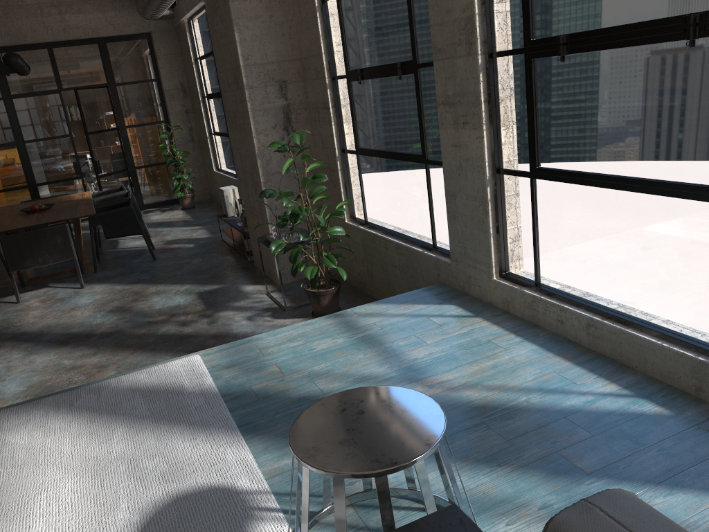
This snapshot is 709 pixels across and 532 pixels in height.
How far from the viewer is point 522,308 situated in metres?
3.46

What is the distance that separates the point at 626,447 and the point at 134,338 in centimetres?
415

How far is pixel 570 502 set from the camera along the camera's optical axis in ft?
6.62

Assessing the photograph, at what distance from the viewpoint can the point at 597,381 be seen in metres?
2.72

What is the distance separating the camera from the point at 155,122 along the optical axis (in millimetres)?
11472

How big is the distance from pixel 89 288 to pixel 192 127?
5425mm

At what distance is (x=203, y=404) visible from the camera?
2.98 metres

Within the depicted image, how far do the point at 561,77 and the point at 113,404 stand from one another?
8.87 feet

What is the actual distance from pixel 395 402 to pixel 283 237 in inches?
144

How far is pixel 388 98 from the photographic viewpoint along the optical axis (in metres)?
4.48

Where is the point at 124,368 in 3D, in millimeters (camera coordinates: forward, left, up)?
(4659, 1742, -780)

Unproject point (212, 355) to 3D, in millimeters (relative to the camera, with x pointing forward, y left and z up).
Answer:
(3547, 822, -518)

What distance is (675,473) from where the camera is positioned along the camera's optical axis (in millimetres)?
2086

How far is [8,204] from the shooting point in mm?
10796

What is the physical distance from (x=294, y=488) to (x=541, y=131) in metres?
2.06

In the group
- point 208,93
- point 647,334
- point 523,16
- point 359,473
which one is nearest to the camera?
point 359,473

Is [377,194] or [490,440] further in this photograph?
[377,194]

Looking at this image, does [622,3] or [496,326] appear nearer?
[622,3]

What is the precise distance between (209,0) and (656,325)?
5154 millimetres

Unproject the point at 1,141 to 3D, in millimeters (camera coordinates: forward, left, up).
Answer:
(10549, 6061, 2135)

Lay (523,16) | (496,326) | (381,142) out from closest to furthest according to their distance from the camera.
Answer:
(523,16)
(496,326)
(381,142)

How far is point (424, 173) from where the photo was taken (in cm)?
426

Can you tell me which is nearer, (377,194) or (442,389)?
(442,389)
